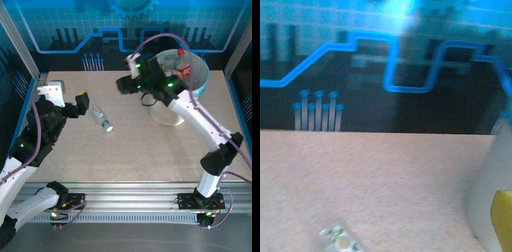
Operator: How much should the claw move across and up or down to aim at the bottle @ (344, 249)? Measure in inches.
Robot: Left 1.4 inches and down 12.2 inches.
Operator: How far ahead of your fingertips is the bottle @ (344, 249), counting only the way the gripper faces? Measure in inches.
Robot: 7.4 inches.
